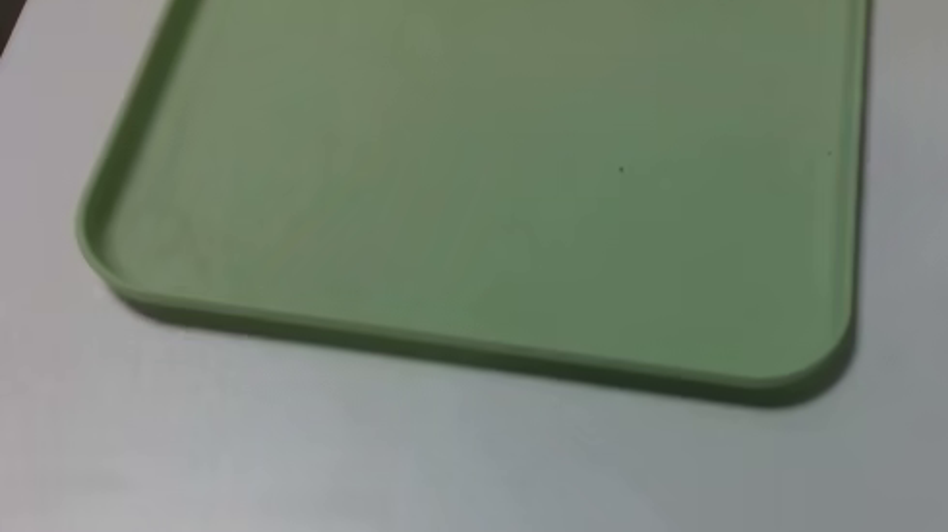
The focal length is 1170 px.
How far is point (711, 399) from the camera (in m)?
0.40
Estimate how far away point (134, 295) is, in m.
0.40
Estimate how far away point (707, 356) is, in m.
0.40
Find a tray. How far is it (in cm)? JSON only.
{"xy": [503, 124], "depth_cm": 44.8}
